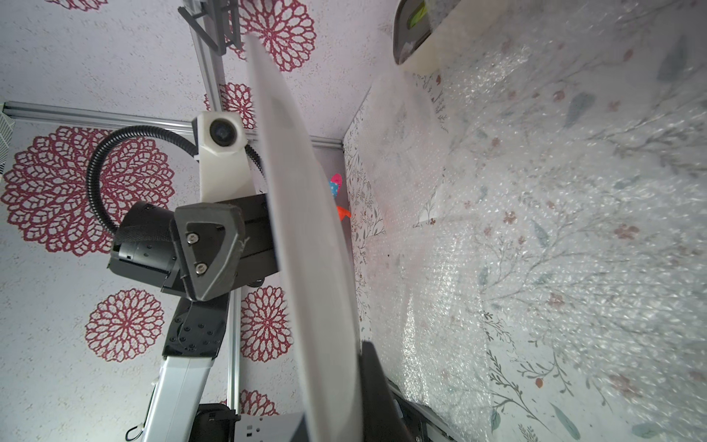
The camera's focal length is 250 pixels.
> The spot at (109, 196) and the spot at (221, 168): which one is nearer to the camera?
spot at (221, 168)
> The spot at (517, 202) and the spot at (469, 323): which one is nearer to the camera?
spot at (517, 202)
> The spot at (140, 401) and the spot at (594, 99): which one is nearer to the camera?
spot at (594, 99)
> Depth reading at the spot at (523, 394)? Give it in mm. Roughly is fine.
294
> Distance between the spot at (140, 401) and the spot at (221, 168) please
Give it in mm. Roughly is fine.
791
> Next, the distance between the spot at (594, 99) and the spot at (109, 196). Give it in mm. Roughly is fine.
1043
